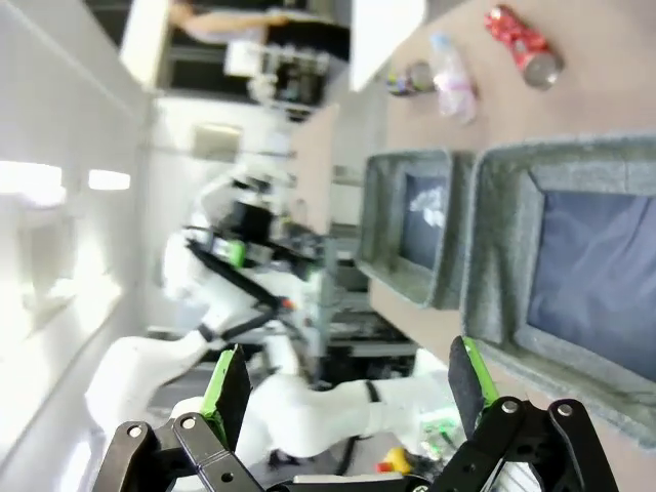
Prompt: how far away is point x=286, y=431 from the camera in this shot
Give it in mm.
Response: 616 millimetres.

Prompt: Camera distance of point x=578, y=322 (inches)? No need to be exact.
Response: Close to 13 inches.

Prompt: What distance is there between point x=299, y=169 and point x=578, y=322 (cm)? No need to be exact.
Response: That's roughly 203 centimetres.

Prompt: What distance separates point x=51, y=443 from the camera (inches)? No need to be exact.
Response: Close to 78 inches.

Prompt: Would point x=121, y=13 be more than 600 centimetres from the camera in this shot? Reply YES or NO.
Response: NO

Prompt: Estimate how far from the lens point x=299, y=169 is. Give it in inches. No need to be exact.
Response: 87 inches, roughly.

